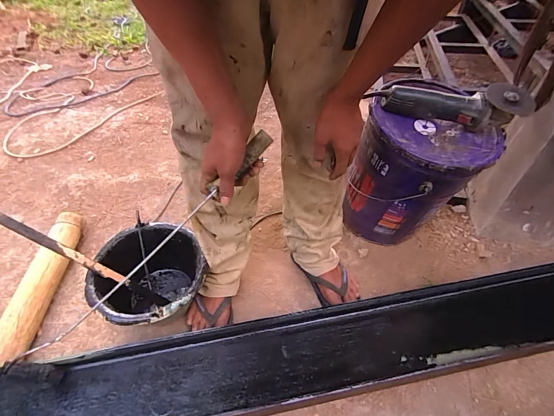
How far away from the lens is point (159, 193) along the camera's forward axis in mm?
1078

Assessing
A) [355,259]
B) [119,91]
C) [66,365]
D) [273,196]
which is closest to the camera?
[66,365]

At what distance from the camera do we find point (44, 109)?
4.913 feet

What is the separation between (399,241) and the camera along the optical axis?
36.10 inches

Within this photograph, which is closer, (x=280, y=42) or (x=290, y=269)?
(x=280, y=42)

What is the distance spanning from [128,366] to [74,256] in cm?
25.6

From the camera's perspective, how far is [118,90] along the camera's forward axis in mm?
1652

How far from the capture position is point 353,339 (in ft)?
2.052

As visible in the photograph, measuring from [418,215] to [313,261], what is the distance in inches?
11.47

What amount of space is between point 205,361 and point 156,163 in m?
0.836

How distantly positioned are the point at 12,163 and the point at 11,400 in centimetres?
97.1

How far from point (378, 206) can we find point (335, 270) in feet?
0.661

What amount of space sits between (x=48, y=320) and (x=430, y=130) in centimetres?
101.2

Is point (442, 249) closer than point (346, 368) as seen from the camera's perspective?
No

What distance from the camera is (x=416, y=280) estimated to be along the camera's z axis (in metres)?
0.854

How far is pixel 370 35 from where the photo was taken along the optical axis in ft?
1.408

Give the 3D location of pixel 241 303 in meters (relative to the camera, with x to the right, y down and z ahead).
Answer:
(-0.091, 0.249, 0.805)

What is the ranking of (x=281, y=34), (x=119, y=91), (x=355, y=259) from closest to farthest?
(x=281, y=34) < (x=355, y=259) < (x=119, y=91)

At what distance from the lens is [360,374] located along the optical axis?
0.575m

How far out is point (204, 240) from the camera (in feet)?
2.292

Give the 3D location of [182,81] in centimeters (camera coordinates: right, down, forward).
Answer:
(-15.6, -20.9, 51.1)

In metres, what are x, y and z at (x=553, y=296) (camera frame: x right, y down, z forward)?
(0.589, 0.188, 0.667)
